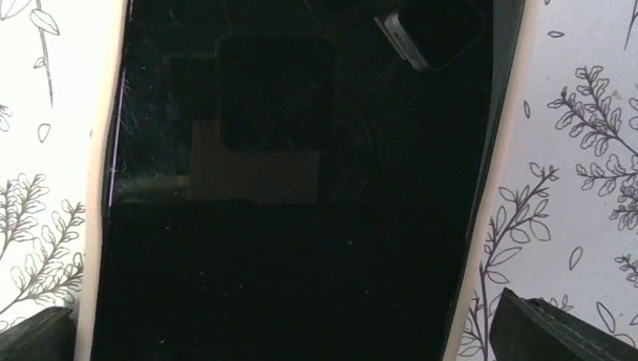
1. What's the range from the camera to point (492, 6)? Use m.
~0.085 metres
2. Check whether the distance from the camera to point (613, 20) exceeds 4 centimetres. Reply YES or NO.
YES
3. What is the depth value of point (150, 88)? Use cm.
~7.8 centimetres
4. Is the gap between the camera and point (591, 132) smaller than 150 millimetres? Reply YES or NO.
YES
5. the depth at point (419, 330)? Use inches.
~3.9 inches
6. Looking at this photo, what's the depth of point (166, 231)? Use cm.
~8.4 centimetres
